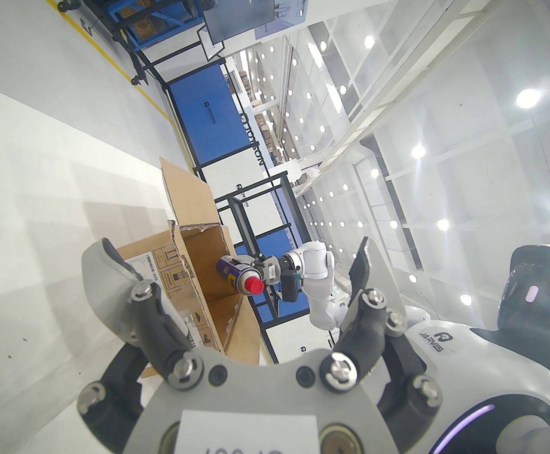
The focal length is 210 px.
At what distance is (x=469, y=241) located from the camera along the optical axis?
3727 mm

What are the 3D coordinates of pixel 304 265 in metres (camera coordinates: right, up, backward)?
(0.111, -0.094, -0.558)

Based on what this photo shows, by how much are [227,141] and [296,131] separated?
10.438 ft

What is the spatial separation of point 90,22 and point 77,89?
1.096m

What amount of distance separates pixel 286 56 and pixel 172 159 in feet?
12.746

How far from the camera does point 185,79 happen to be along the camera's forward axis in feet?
11.024

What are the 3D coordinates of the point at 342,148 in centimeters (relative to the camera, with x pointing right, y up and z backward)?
(201.7, 208.8, -516.4)

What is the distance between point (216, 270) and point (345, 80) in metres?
5.403

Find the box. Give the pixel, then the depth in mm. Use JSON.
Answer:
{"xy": [206, 275], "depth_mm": 589}

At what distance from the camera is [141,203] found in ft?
1.782

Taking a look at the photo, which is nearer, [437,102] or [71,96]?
[71,96]

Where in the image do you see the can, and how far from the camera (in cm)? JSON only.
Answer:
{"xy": [234, 272], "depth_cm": 47.9}

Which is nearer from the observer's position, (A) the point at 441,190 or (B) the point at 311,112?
(A) the point at 441,190

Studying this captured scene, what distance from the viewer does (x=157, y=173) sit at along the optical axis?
0.700m

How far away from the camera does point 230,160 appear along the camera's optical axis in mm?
3377

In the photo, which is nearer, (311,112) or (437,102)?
(437,102)

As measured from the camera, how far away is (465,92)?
9.852ft

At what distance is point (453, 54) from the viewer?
114.96 inches

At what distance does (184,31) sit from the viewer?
2.638 metres
